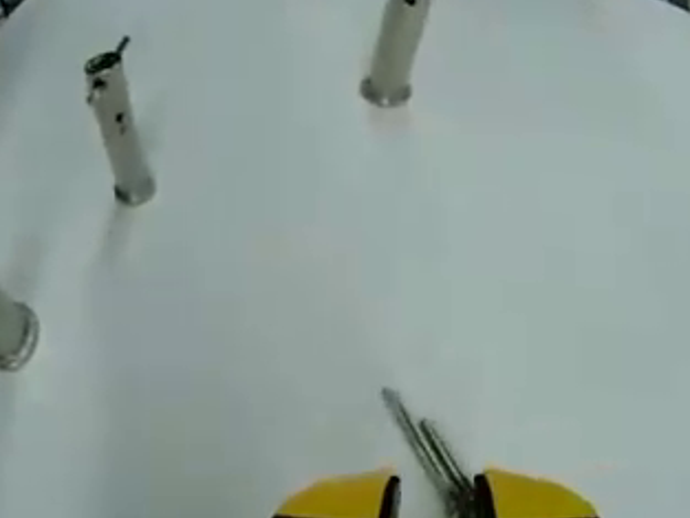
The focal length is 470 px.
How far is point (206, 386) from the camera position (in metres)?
0.140

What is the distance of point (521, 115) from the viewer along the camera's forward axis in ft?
0.786

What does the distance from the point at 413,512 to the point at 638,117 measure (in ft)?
0.941

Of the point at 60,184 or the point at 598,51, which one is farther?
the point at 598,51

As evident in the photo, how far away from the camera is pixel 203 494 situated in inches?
4.78

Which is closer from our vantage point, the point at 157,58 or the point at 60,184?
the point at 60,184

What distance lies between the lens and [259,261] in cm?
16.9

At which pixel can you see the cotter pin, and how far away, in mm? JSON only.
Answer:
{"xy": [428, 450], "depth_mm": 135}

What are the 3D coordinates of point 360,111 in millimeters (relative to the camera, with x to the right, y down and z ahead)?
(6, -72, 222)

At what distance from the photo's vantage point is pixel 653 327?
0.169 meters

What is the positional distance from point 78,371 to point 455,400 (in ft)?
0.420

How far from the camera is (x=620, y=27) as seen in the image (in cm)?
36.2

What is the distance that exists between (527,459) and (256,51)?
241 millimetres

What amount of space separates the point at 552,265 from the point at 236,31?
8.70 inches

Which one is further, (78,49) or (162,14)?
(162,14)

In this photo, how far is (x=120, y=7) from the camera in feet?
0.883

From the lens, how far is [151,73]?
8.89 inches

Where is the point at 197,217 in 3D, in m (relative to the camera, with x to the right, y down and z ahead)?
(-0.058, -0.016, 0.176)
